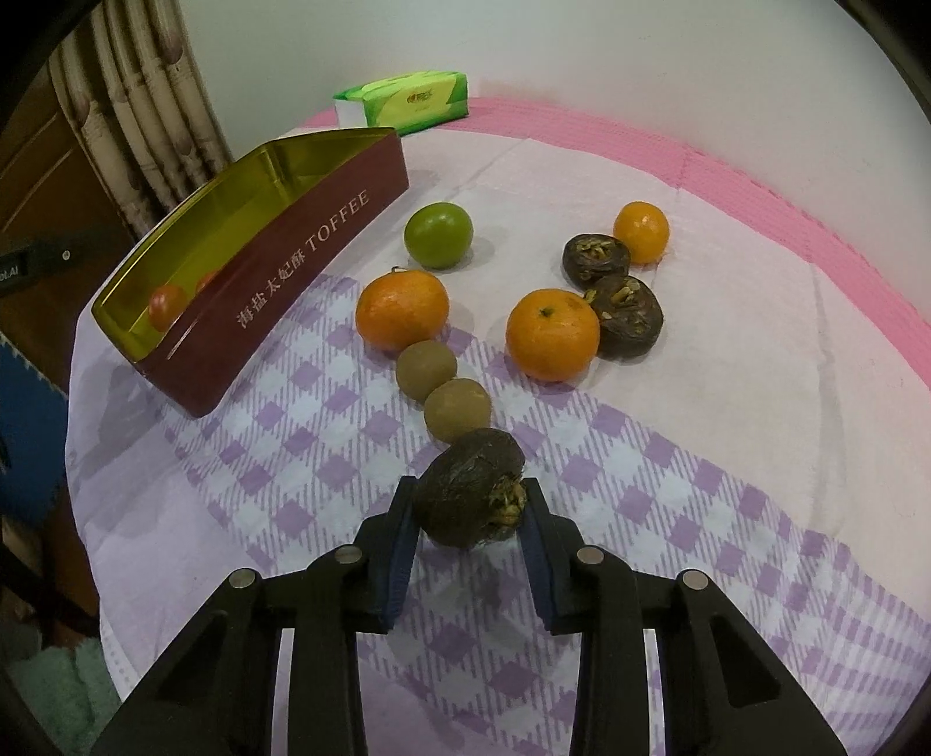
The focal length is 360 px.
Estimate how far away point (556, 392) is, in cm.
15.0
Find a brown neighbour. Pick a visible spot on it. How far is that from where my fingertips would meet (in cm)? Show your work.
Where the fingertips would meet: at (469, 492), depth ~ 12.9 cm
Brown neighbour: at (457, 409), depth ~ 12.7 cm
Forward = object depth - fingertip depth = 12.7 - 12.9 = -0.2 cm
Right of the fingertips ~ -0.4 cm
Down from the fingertips ~ -3.1 cm
Straight-line distance = sqrt(forward**2 + right**2 + down**2) = sqrt((-0.2)**2 + (-0.4)**2 + (-3.1)**2) = 3.1 cm
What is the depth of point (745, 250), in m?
0.198
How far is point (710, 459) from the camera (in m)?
0.128
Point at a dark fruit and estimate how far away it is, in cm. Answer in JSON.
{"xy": [473, 487], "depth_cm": 9.7}
